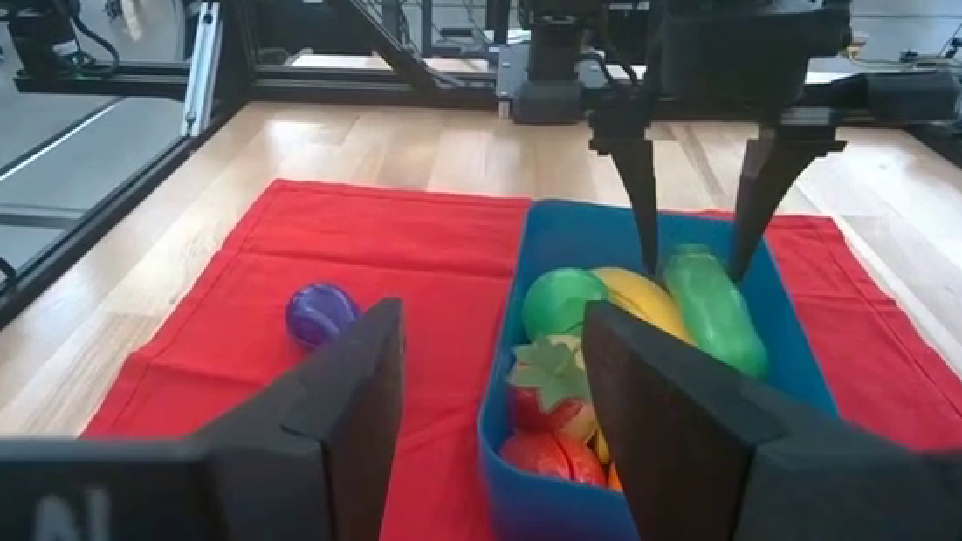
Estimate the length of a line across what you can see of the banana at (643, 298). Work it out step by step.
True size ≈ 5.3 cm
Opposite edges: (594, 271), (681, 319)
Size in the image = √((681 − 594)² + (319 − 271)²) = 99 px
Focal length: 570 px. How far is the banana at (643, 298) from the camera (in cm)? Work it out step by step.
Depth = focal length × true size ÷ size in the image = 570 × 5.3 ÷ 99 = 30.5 cm
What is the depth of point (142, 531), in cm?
3.5
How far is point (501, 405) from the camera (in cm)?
23.3
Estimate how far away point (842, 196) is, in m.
0.47
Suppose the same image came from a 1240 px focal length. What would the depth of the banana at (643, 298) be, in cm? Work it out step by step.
Depth = focal length × true size ÷ size in the image = 1240 × 5.3 ÷ 99 = 66.4 cm
